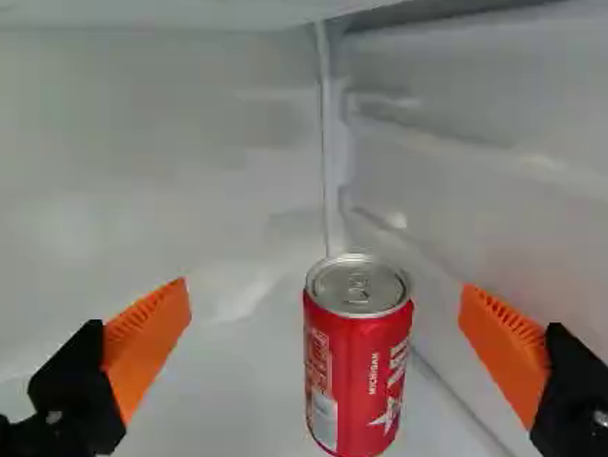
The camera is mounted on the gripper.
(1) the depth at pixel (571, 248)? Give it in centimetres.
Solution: 13.6 centimetres
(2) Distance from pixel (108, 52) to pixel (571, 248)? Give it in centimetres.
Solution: 29.0 centimetres
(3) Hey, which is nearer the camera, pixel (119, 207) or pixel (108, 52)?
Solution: pixel (108, 52)
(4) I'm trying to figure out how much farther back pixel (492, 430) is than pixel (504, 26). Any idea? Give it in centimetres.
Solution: 6.0 centimetres
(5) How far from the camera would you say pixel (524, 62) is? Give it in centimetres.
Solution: 13.8 centimetres
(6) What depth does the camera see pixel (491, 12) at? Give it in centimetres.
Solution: 14.6 centimetres
